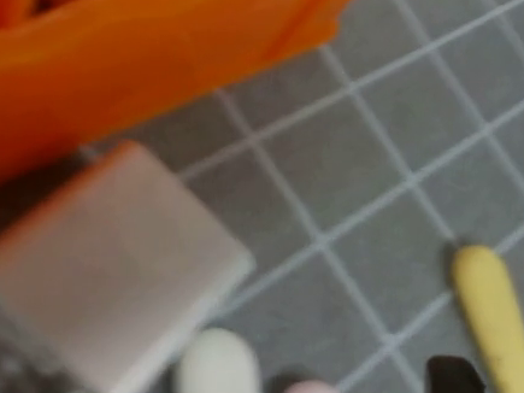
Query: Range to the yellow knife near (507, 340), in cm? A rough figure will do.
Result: About 28 cm.
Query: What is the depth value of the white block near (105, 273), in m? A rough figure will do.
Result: About 0.17 m.
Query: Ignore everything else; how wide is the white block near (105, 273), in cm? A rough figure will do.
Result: About 6 cm.
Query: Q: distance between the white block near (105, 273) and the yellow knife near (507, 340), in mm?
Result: About 167 mm.
